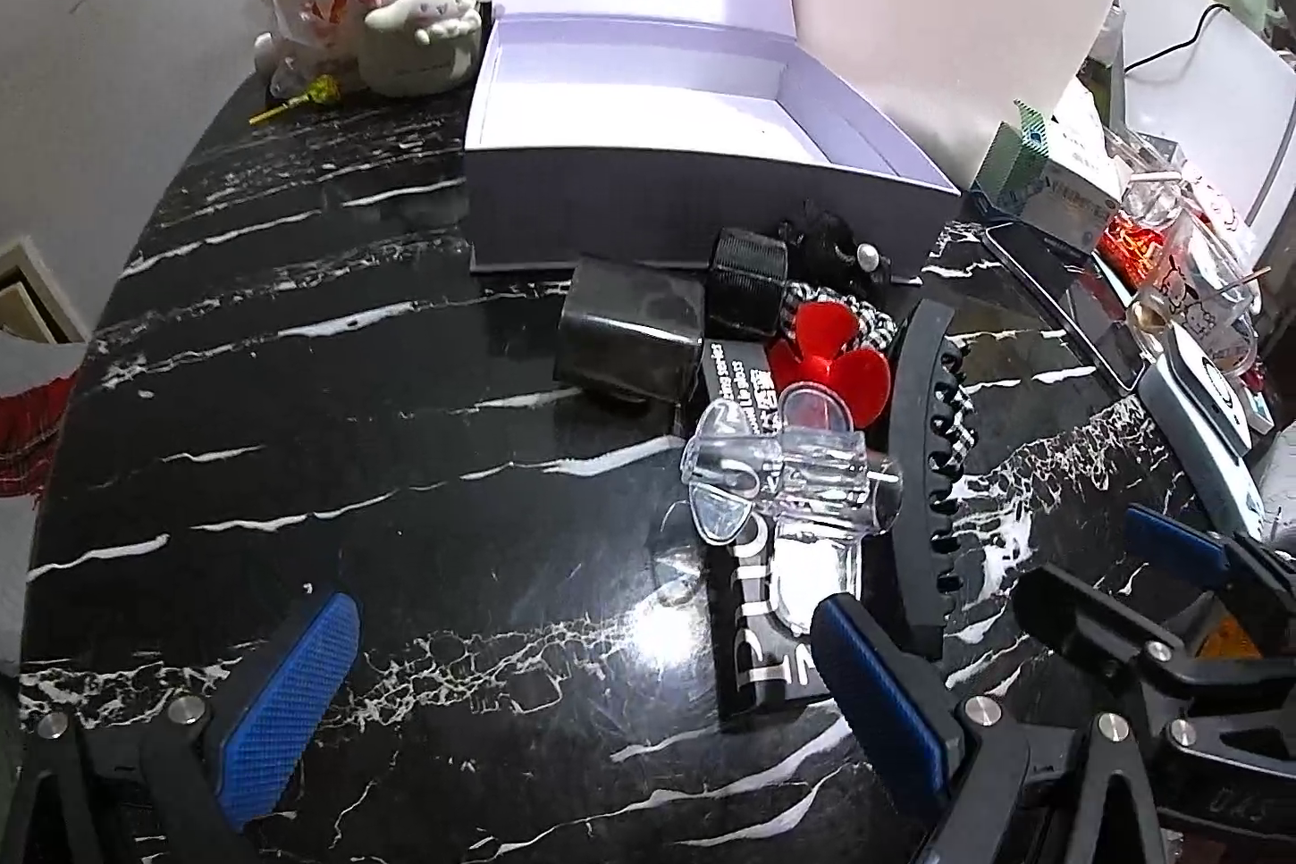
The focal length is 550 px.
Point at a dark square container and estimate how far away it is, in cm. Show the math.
Pixel: (631, 335)
Opposite edges: (561, 317), (702, 347)
Size in the image = √((702 - 561)² + (347 - 317)²) = 144 px
Real size ≈ 4.3 cm
Distance = focal length · real size / size in the image = 550 · 4.3 / 144 = 16.4 cm
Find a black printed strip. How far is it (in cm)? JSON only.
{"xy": [761, 634], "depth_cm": 12.5}
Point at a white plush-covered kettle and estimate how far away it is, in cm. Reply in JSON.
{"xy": [421, 9], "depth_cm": 26.0}
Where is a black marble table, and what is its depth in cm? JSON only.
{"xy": [367, 402], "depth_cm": 18.5}
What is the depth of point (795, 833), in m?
0.11
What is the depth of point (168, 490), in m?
0.16
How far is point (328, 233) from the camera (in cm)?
24.2
